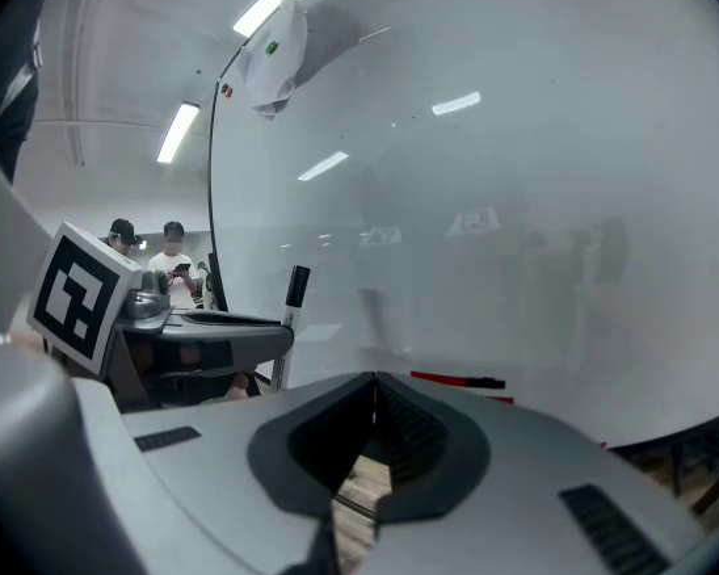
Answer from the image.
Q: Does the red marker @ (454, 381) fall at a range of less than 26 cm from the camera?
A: Yes.
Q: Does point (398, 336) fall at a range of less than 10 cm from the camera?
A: No.
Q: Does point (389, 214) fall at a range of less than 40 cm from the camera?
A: Yes.
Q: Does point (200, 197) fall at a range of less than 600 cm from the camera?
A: Yes.
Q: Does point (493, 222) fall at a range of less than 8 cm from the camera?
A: No.
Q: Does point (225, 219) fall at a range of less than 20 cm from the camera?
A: No.
